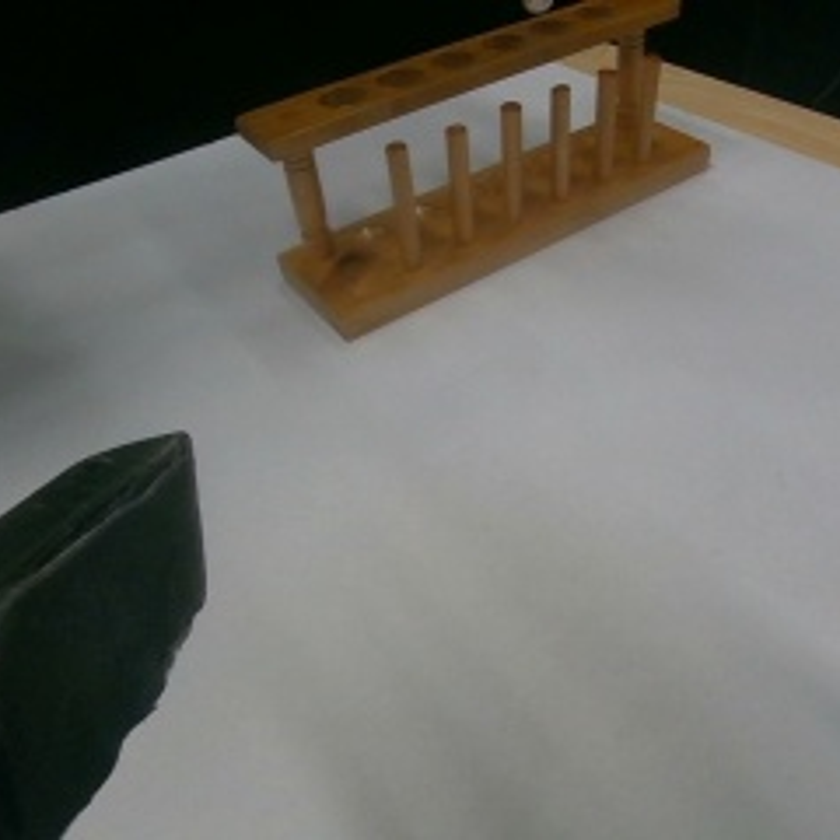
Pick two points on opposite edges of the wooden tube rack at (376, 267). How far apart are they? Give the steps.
Real size ≈ 10.5 cm
Edges: (450, 45), (519, 258)
Apparent size = sqrt((519 - 450)^2 + (258 - 45)^2) = 224 px
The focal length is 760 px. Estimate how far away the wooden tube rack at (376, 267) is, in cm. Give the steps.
Distance from the camera = focal length * real size / apparent size = 760 * 10.5 / 224 = 35.6 cm
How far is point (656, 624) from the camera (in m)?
0.237
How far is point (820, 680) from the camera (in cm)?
22.1
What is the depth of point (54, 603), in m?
0.062
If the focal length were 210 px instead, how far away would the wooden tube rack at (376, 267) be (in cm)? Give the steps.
Distance from the camera = focal length * real size / apparent size = 210 * 10.5 / 224 = 9.8 cm
